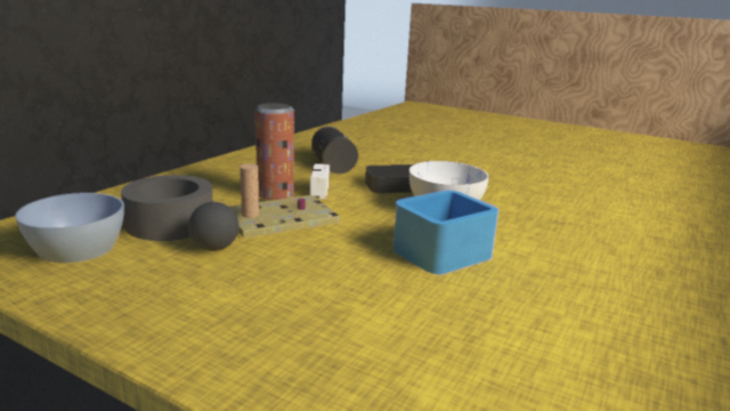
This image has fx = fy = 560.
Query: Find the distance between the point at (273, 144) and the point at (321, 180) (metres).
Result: 0.092 m
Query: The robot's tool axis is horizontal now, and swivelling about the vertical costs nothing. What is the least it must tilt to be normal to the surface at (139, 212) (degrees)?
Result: 0°
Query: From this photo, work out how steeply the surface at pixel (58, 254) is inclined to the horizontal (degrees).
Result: 66°
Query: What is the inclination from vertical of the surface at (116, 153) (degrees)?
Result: 0°
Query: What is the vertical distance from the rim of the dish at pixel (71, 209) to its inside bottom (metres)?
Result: 0.043 m
